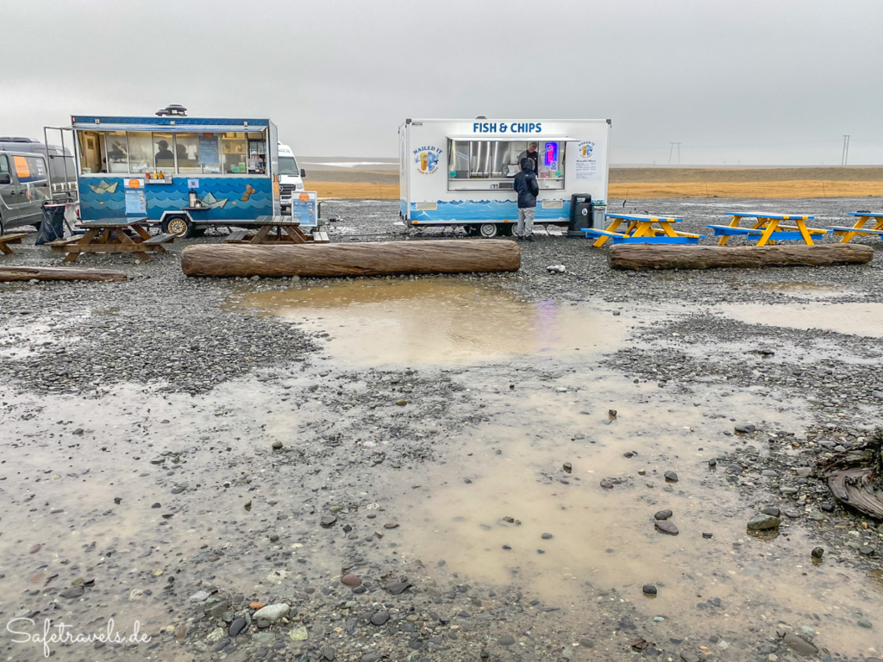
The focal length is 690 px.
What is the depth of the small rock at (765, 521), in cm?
346.7
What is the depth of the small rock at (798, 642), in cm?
261.7
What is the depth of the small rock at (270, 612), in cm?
281.4
